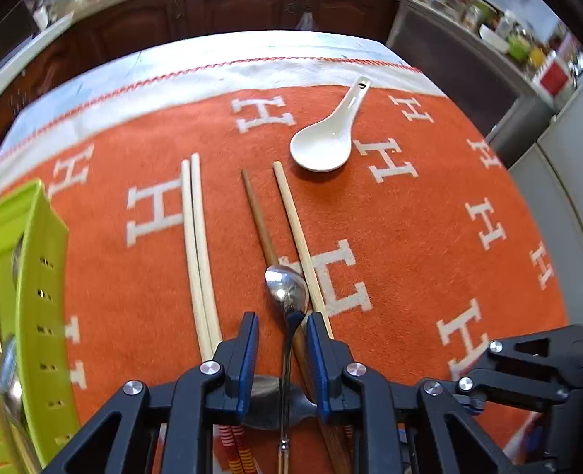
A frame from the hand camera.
Based on this photo, what's the distance between the spot at 149,110 and the steel spoon at pixel 286,293 in inches? Digits only.
8.0
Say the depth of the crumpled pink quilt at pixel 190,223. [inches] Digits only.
crumpled pink quilt not visible
Give a pixel on an orange cloth, and its distance along the optical axis in inches.
425,233, 6.5 in
Need to know the nearer one: the spot at 81,400 or the spot at 321,147.
spot at 81,400
Straight-line distance, the spot at 333,265 to the light chopstick at pixel 292,221 in inches? Digits only.
1.4
Please tell me the depth of the spot at 257,442 as seen from the camera. [inches] Digits only.
3.8
Give the pixel coordinates of a dark chopstick.
257,216
